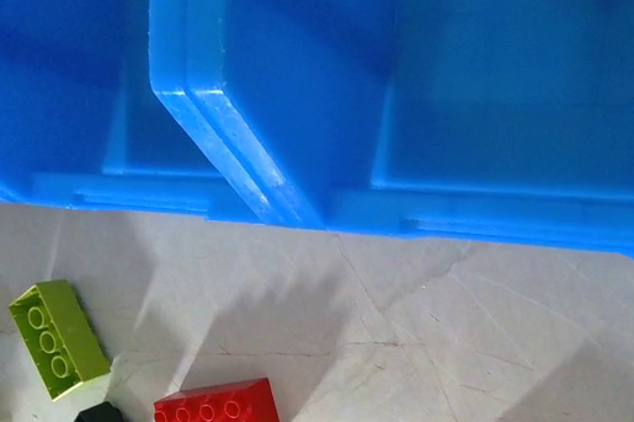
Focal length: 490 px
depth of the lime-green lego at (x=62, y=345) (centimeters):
28.0
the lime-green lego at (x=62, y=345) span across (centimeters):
3.8
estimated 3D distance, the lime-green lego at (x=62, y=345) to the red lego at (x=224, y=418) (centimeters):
11.8
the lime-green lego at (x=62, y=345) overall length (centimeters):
6.3
